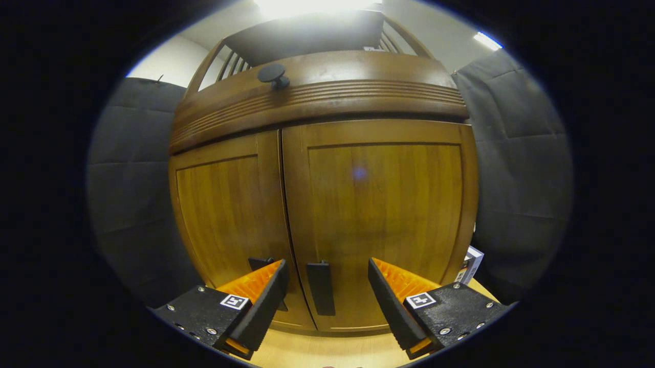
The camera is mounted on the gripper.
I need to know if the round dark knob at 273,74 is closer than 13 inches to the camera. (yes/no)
Yes
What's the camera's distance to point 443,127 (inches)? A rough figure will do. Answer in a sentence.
From the viewpoint of this photo, point 443,127 is 6 inches away.
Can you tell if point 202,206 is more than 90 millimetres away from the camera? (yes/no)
Yes
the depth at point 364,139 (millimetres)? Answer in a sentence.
Measured from the camera, point 364,139 is 179 millimetres away.
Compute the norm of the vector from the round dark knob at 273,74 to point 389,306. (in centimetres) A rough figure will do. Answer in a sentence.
As the crow flies, the round dark knob at 273,74 to point 389,306 is 29 centimetres.
